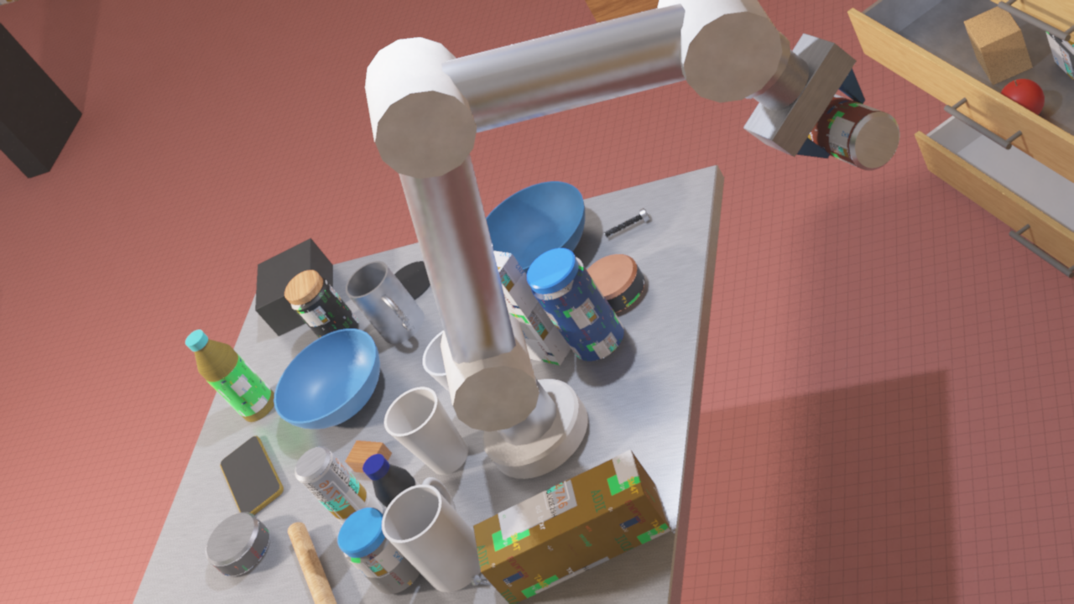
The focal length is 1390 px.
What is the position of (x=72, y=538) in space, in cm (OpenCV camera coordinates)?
(-106.9, 54.6, 321.1)

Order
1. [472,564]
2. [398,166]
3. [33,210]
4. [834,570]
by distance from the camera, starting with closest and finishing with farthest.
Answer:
[398,166], [472,564], [834,570], [33,210]

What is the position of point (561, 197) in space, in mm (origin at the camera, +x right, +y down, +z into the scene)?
(36, -153, 2046)

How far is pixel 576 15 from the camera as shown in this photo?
3.719 metres

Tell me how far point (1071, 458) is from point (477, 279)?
1091 mm

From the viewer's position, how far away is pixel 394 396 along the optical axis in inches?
77.80

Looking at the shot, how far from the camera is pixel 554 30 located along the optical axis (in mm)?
3722

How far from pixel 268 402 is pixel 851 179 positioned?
1.309 meters

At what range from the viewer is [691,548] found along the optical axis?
2365 mm

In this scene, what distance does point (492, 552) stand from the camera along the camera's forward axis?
5.205 feet

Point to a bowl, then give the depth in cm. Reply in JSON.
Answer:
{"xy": [538, 221], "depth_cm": 207.0}

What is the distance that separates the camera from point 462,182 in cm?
148.8

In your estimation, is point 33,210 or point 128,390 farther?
point 33,210

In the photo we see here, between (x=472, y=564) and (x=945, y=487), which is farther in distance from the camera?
(x=945, y=487)

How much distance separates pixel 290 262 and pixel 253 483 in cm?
39.5

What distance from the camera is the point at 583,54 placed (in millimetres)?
1422

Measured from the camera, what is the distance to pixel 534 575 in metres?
1.593

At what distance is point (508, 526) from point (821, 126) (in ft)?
1.888
